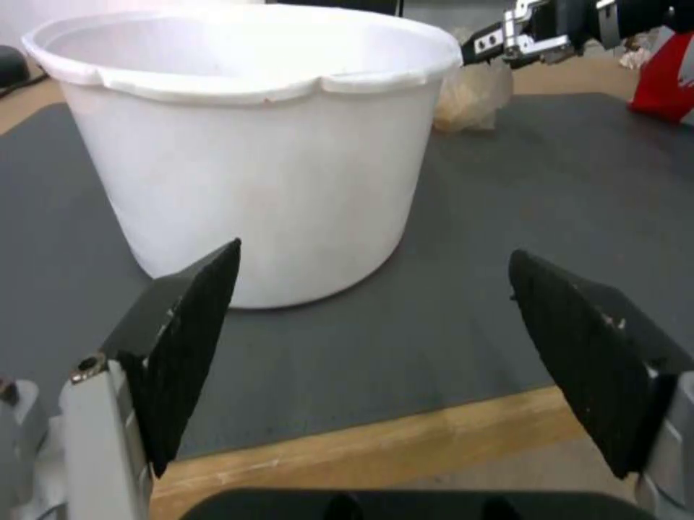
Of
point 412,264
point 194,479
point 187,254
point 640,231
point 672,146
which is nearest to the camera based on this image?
point 194,479

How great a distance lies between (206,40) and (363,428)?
0.869ft

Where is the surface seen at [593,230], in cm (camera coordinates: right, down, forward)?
(19.1, -1.9, 27.3)

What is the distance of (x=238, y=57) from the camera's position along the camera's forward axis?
302 millimetres

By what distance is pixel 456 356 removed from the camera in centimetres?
17.6

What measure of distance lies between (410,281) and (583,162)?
0.887 feet

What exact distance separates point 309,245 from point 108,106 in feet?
0.297

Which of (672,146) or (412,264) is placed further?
(672,146)

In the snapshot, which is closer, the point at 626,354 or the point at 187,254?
the point at 626,354

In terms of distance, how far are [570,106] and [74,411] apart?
0.617 meters

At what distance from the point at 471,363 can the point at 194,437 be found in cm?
12.7

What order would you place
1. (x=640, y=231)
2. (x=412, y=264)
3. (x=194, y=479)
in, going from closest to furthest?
1. (x=194, y=479)
2. (x=412, y=264)
3. (x=640, y=231)

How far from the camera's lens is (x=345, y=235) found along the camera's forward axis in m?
0.177

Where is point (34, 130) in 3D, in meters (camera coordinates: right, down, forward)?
(-0.320, -0.101, 0.357)

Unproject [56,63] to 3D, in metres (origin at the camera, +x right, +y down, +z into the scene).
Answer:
(-0.108, -0.056, 0.130)

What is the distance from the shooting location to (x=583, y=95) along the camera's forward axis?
1.860ft

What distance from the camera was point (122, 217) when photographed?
0.180m

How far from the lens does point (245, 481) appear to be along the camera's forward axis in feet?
0.433

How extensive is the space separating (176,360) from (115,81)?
0.081 metres

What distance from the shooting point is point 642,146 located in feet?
1.351

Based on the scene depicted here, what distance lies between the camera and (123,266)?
209mm

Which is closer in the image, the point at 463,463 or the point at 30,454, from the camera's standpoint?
the point at 30,454

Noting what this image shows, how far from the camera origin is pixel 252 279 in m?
0.171
